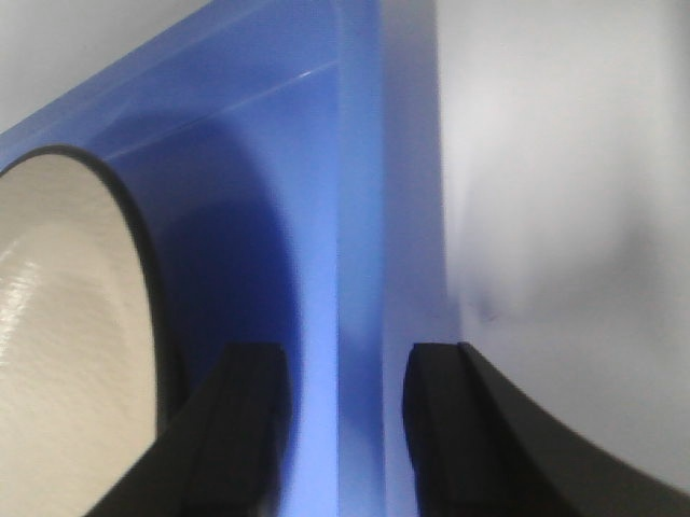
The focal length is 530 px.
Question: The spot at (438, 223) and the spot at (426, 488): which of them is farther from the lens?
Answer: The spot at (438, 223).

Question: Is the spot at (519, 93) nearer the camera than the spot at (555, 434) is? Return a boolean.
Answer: False

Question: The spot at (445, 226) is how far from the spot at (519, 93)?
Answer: 46 mm.

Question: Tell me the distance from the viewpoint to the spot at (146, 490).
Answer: 70 mm.

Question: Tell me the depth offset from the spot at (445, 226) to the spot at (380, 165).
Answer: -22 mm.

